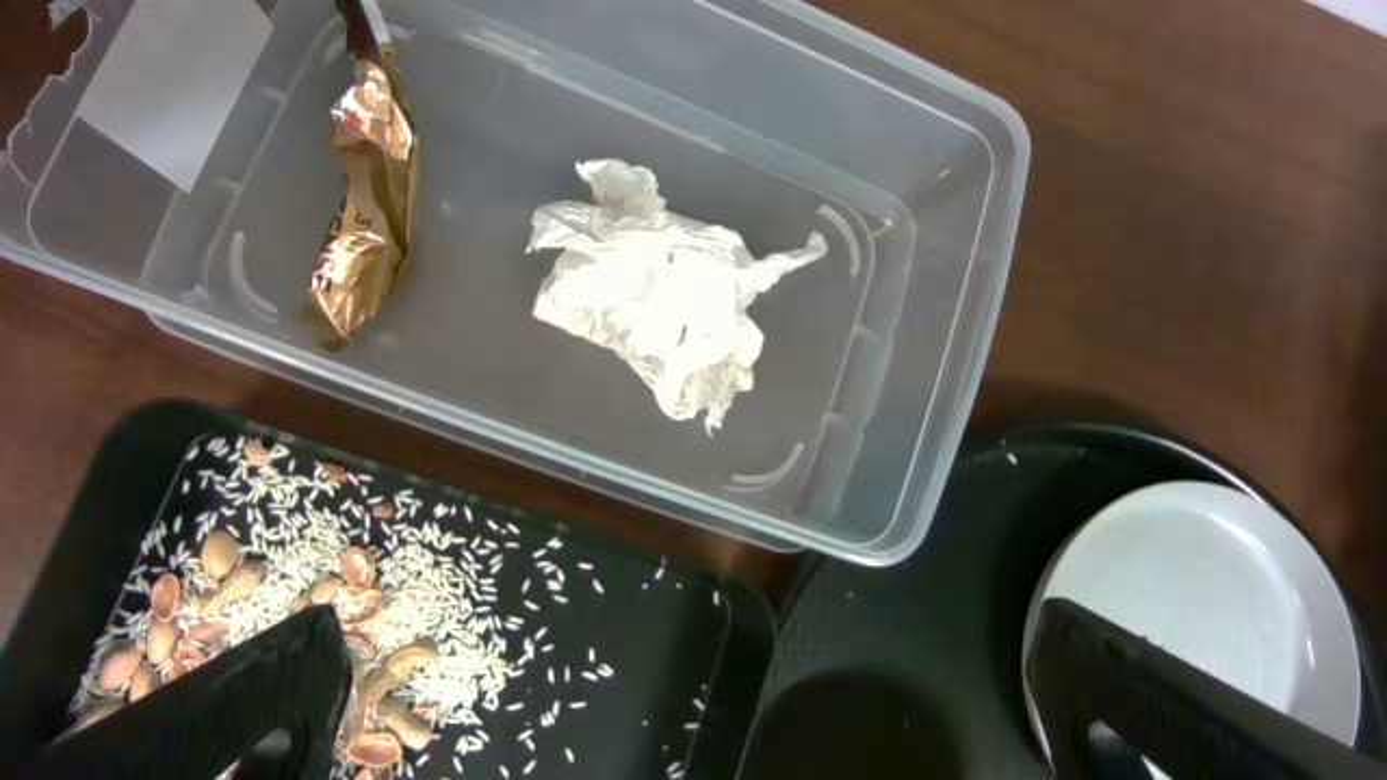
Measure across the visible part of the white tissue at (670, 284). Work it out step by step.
Physical size ≈ 11.4 cm
Edges: (534, 210), (764, 336)
Apparent size = sqrt((764 - 534)^2 + (336 - 210)^2) = 262 px
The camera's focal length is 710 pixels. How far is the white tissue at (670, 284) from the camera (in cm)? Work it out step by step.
Distance = focal length * physical size / apparent size = 710 * 11.4 / 262 = 30.9 cm
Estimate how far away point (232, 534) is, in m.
0.30
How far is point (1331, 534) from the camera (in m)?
0.40
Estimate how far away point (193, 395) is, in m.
0.30
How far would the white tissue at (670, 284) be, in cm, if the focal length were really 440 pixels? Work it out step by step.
Distance = focal length * physical size / apparent size = 440 * 11.4 / 262 = 19.1 cm
